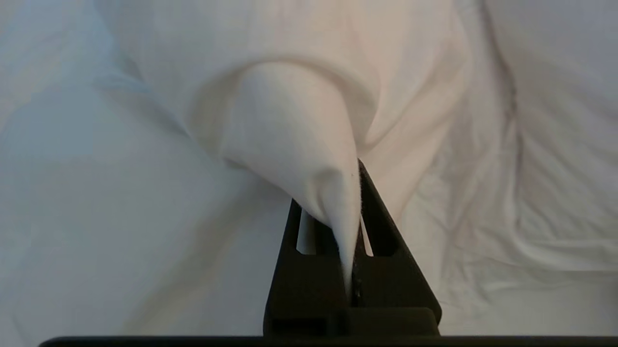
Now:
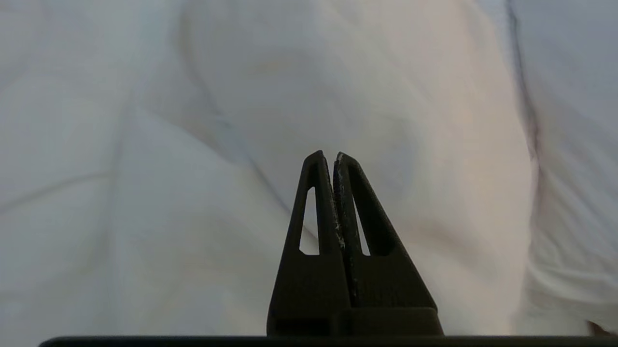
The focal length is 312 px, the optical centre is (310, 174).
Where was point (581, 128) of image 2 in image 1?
[554, 82]
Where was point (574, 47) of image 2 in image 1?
out of view
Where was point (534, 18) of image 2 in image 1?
out of view
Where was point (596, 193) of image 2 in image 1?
[578, 151]
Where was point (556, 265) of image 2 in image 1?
[546, 237]
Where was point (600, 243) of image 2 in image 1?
[589, 207]
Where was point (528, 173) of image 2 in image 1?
[506, 141]
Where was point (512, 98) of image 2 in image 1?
[479, 62]
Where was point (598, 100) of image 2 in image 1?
[570, 45]
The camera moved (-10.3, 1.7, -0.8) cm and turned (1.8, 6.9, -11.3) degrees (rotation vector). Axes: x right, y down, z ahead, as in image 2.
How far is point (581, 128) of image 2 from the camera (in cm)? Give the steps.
In image 1: (554, 82)
Lens distortion: small
Without the rotation = (554, 82) rotated by (-1.8, -6.9, 11.3) degrees = (508, 141)
Shift in x = 508 − 581 = -73 px
Pixels from centre = 508 − 310 = 198 px
Depth = (focal length × move right − pixels from centre × move ahead) ÷ shift = (312 × (-10.3) − 198 × (-0.8)) ÷ (-73) = (-3213.6 − (-158.4)) ÷ (-73) = -3055.2 ÷ (-73) = 41.9 cm
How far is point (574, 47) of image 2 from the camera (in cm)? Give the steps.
In image 1: out of view, so can't triangulate
Depth by eye ≈ 46.9 cm
